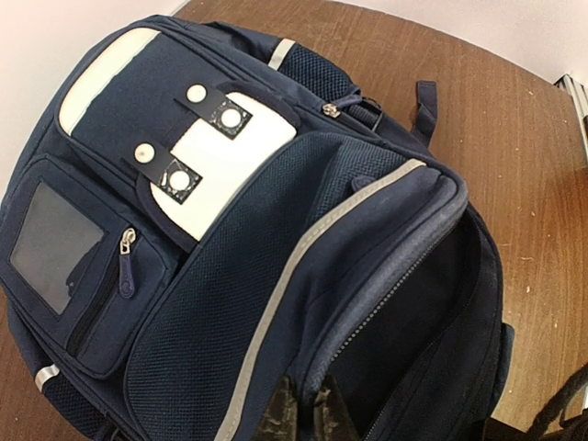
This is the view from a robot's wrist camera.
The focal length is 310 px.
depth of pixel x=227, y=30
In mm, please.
241
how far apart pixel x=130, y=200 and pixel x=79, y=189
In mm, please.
45
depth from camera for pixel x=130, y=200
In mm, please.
186
